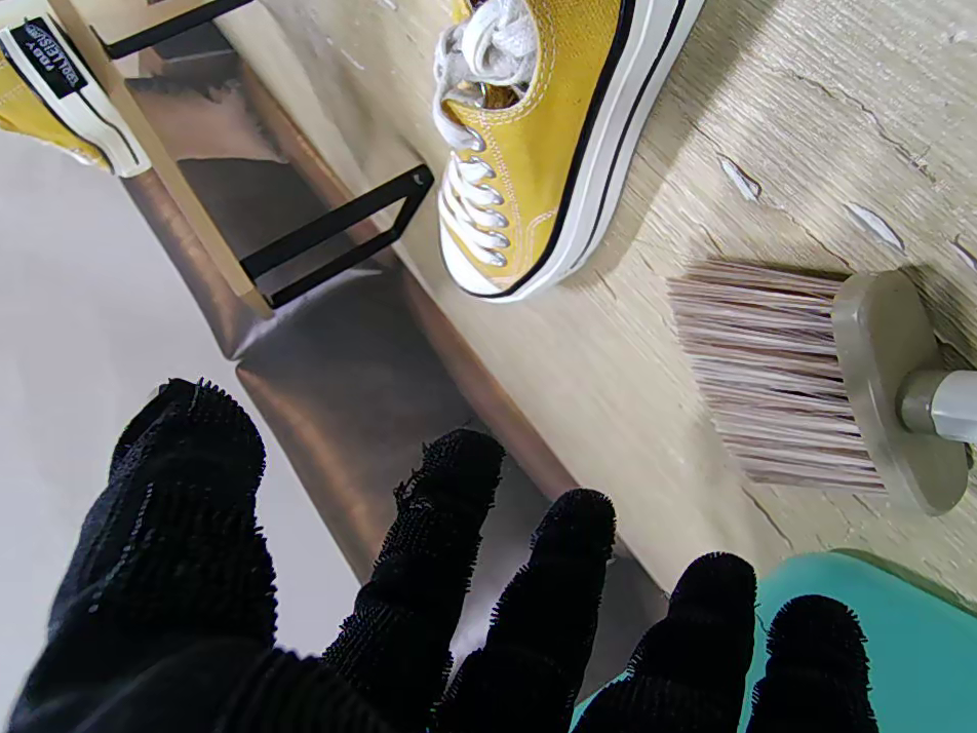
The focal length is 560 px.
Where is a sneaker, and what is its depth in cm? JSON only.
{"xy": [533, 153], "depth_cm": 18.7}
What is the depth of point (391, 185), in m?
0.411
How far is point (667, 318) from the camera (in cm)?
25.2
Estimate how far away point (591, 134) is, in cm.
17.8
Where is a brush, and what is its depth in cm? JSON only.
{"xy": [821, 390], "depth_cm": 16.9}
